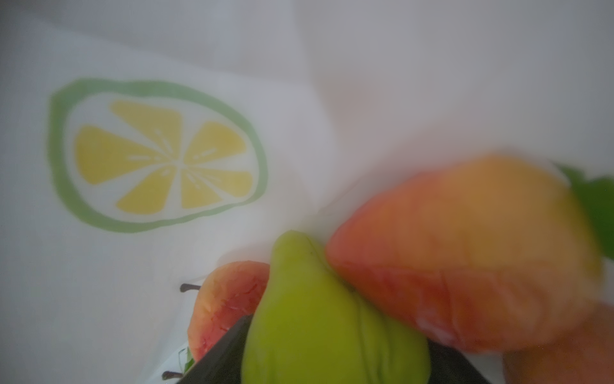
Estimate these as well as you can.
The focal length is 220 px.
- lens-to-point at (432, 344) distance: 2.8 inches
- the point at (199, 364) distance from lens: 2.6 inches
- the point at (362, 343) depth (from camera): 2.7 inches
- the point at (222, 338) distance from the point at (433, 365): 2.8 inches
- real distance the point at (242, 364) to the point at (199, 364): 0.5 inches
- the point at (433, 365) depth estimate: 2.7 inches
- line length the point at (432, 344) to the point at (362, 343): 0.9 inches
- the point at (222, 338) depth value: 2.9 inches
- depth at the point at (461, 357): 2.6 inches
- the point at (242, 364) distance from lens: 2.8 inches
